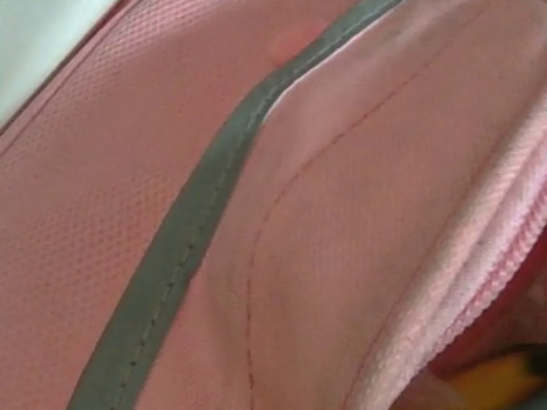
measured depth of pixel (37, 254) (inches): 6
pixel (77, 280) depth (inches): 6
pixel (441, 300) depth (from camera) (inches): 3
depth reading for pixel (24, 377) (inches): 6
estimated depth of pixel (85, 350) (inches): 6
